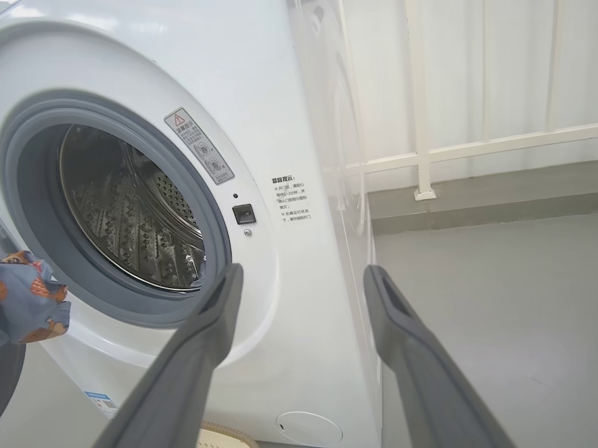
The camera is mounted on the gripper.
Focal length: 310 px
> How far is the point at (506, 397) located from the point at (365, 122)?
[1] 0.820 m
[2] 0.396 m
1
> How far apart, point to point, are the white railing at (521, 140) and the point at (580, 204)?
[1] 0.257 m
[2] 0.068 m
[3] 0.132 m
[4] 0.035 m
1
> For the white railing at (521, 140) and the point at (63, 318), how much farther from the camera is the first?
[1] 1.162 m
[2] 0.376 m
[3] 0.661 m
3
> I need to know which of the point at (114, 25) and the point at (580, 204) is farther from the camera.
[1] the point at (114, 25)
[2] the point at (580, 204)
2
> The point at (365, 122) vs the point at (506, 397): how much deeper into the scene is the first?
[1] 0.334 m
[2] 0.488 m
2
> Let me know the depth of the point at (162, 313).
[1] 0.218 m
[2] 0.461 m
2
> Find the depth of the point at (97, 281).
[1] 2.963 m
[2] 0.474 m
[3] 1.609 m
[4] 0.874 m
2
